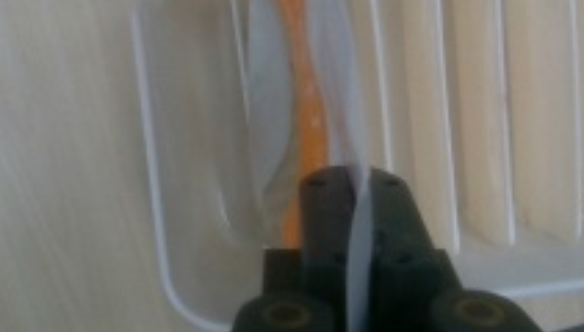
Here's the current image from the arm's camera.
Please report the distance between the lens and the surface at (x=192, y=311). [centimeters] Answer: around 22.2 cm
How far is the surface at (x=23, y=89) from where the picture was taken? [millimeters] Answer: around 294 mm
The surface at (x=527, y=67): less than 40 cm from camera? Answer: yes
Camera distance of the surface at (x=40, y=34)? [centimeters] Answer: around 29.2 cm
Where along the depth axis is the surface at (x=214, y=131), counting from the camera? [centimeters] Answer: around 30.2 cm
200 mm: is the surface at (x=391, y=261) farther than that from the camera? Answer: no
